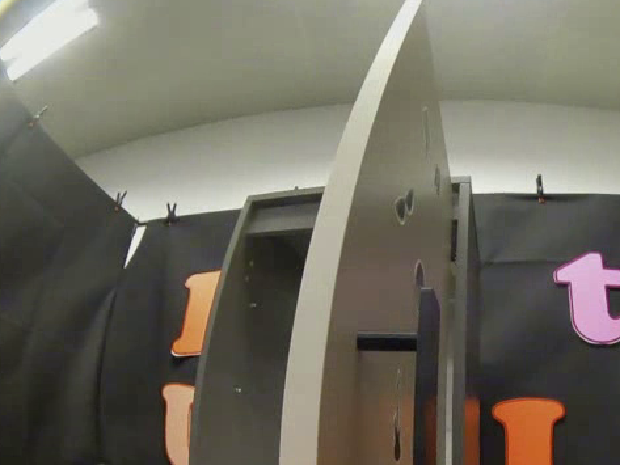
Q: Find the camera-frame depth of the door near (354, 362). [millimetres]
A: That's 175 millimetres.
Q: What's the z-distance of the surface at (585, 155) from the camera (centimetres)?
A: 158.4 centimetres from the camera.
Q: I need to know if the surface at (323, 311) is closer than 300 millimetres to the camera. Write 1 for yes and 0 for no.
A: 1
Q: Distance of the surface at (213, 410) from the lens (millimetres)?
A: Around 488 millimetres.
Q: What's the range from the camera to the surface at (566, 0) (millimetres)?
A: Somewhere near 1359 millimetres.
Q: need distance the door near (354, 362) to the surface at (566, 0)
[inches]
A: I'd say 78.2 inches.
